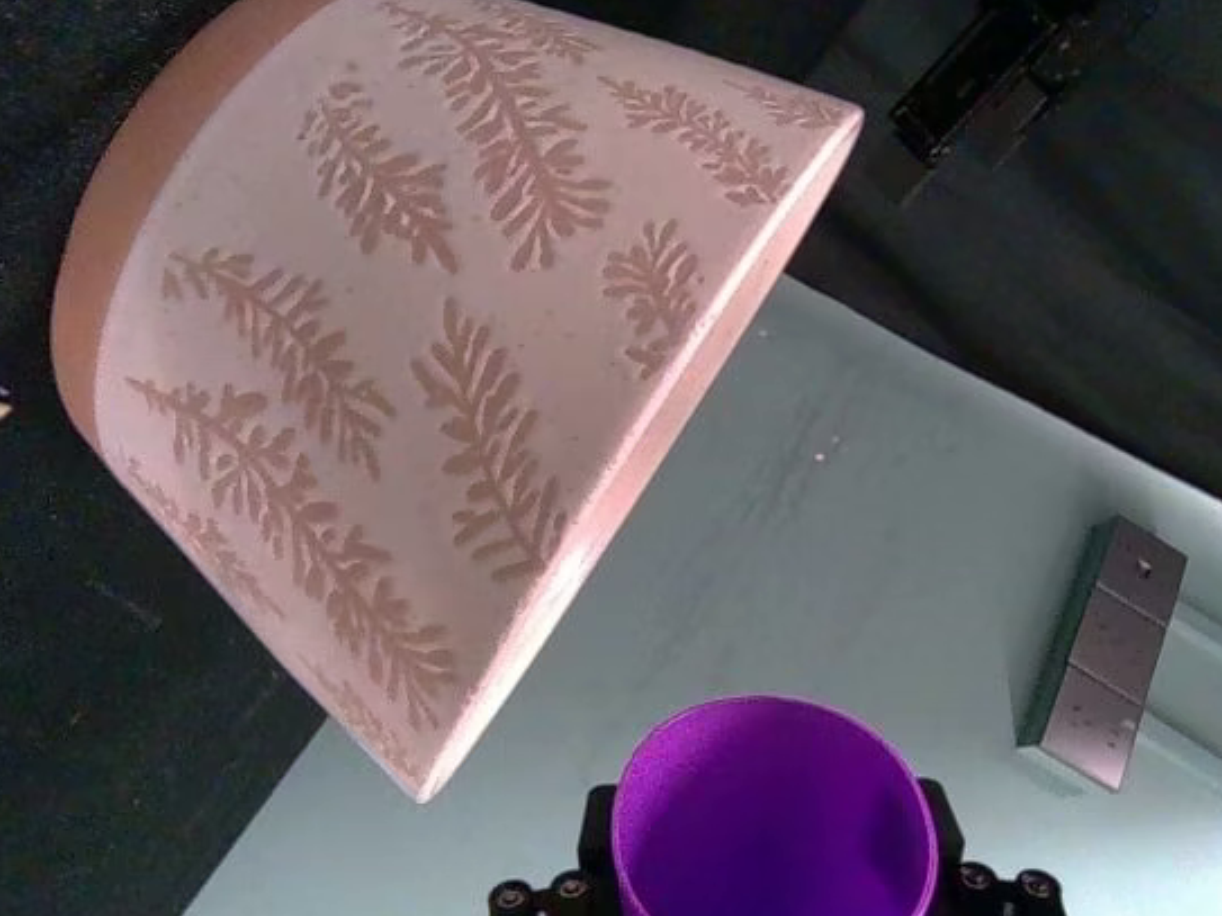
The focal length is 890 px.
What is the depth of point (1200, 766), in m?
0.861
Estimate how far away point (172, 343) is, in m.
0.107
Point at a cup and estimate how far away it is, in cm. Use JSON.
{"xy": [777, 860], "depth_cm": 16.8}
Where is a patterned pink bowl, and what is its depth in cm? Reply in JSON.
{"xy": [426, 246], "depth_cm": 9.8}
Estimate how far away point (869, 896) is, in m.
0.160
